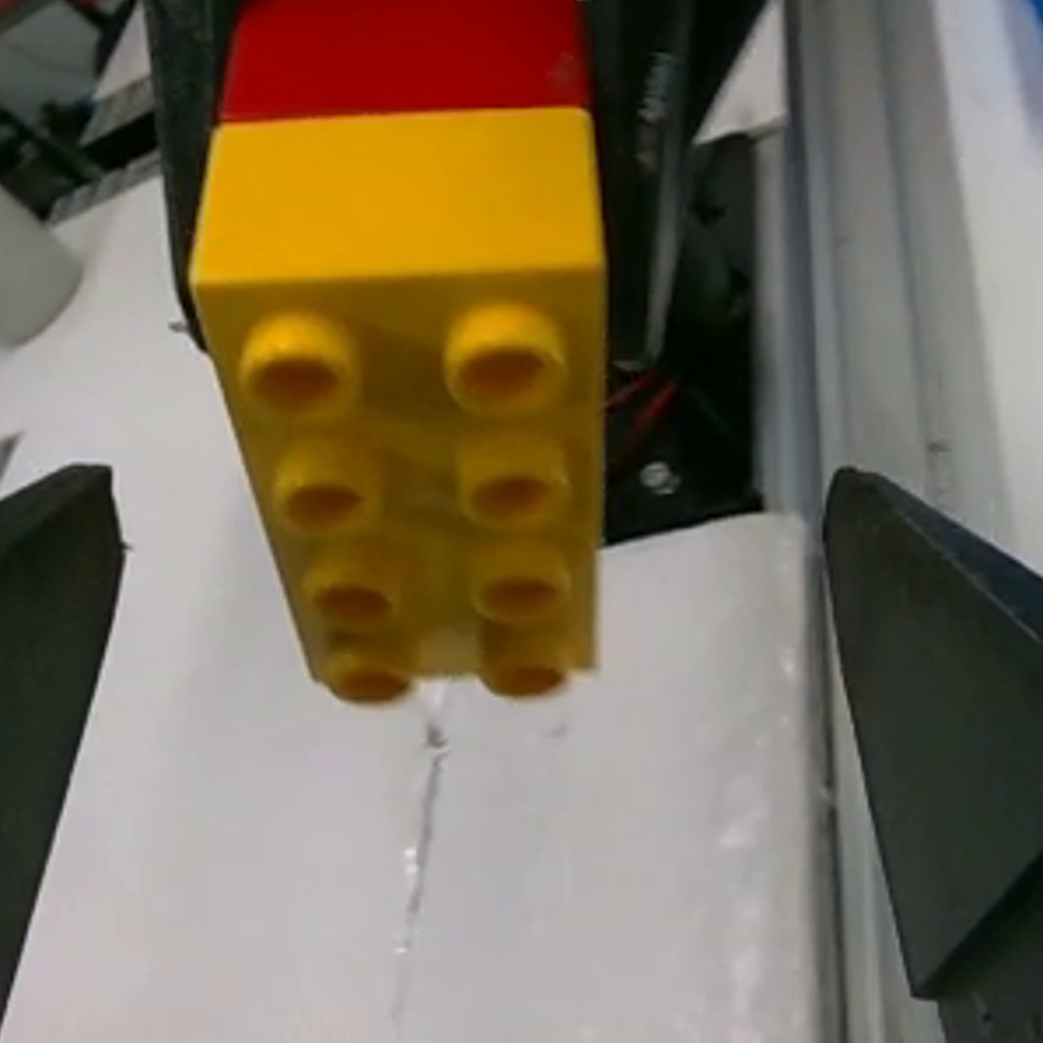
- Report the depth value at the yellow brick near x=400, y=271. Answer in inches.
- It's about 4.1 in away.
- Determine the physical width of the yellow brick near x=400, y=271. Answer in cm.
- Maybe 3.0 cm.
